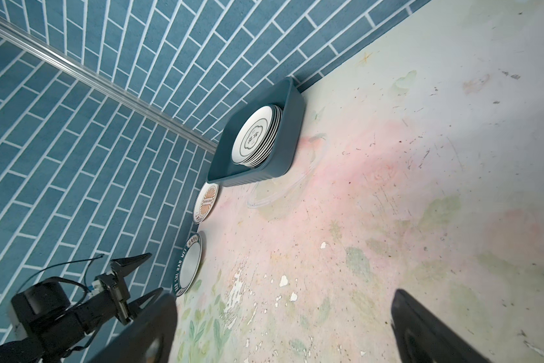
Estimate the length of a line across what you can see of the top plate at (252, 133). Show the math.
True size ~ 17.4 cm
Edges: (234, 162), (269, 106)
Size in the image = sqrt((269 - 234)**2 + (162 - 106)**2) = 66 px
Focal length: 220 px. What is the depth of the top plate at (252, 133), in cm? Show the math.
Depth = focal length * true size / size in the image = 220 * 17.4 / 66 = 58.0 cm
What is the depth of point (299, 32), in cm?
50.8
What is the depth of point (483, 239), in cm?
22.2
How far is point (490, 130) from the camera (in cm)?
25.4
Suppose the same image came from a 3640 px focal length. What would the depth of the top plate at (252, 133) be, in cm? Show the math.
Depth = focal length * true size / size in the image = 3640 * 17.4 / 66 = 959.6 cm
